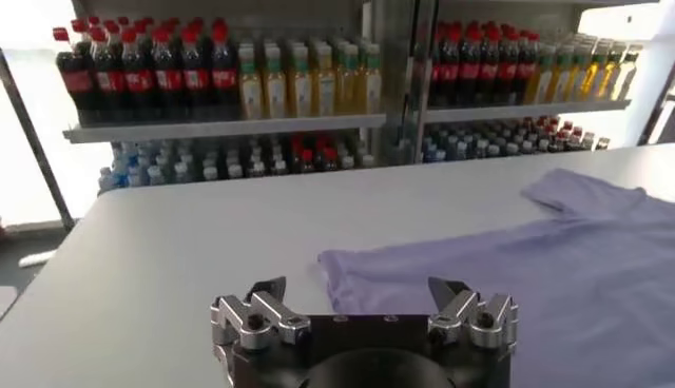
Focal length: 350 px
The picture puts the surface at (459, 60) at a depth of 1093 mm.
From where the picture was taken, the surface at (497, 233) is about 426 mm away.
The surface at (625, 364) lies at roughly 269 mm from the camera.
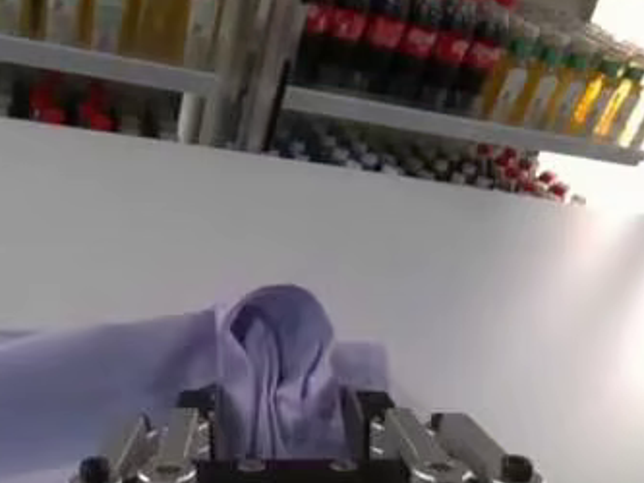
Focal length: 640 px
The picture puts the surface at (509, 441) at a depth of 326 mm.
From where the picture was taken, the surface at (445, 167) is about 1461 mm away.
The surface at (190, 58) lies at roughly 1026 mm from the camera.
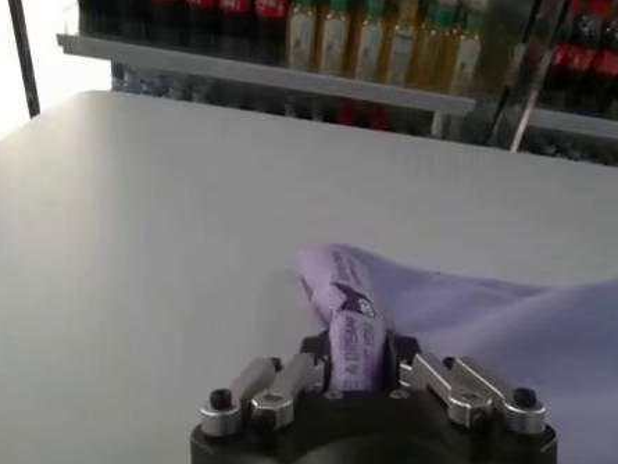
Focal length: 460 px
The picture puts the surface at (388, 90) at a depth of 997 mm.
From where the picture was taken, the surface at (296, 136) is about 467 mm away.
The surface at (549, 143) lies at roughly 1254 mm from the camera.
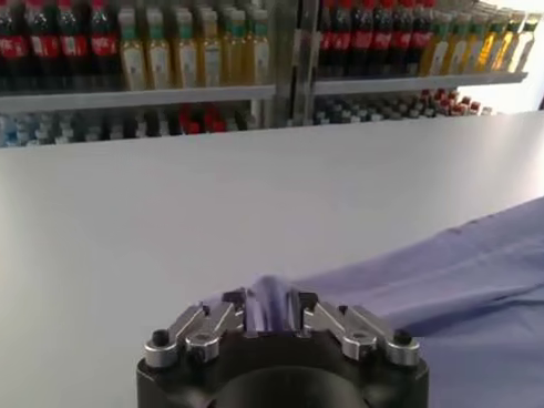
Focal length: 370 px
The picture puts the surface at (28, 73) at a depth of 904 mm.
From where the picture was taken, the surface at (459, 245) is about 357 mm away.
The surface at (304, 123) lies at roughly 1089 mm from the camera.
